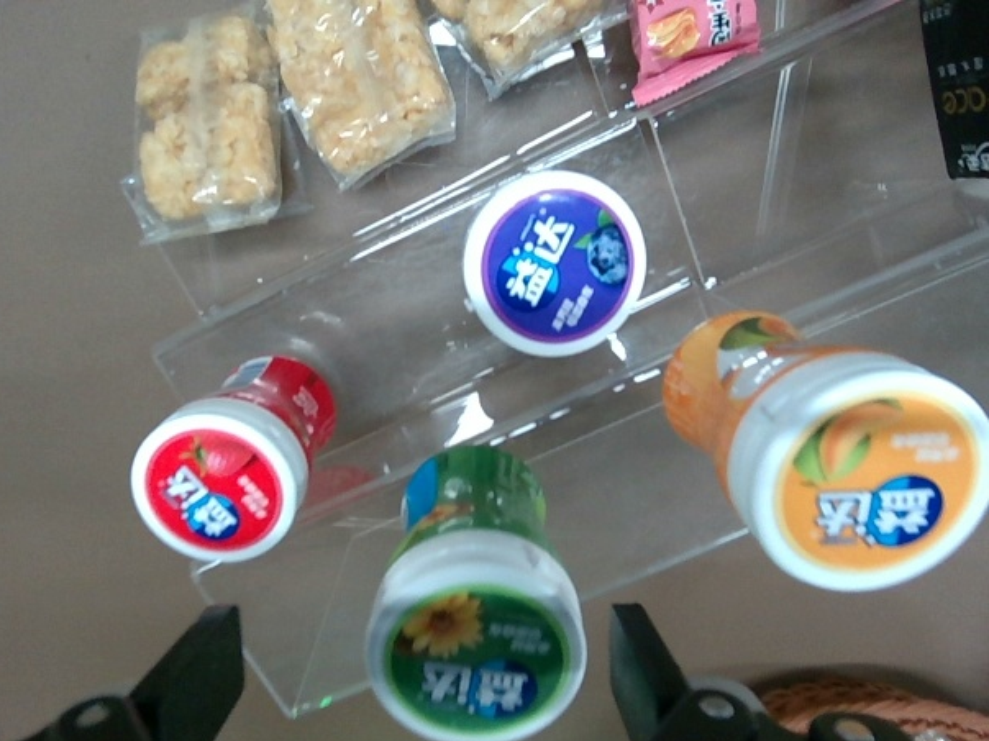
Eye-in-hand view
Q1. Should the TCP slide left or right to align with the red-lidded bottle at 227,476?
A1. left

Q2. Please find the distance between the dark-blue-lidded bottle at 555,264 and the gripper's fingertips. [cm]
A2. roughly 10.3 centimetres

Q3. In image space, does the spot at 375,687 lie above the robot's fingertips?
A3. nope

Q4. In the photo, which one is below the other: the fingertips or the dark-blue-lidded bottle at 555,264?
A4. the fingertips

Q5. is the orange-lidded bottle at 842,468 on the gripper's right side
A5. yep

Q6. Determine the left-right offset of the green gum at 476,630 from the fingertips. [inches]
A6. right: 0.4 inches

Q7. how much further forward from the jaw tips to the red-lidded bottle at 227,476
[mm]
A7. roughly 55 millimetres

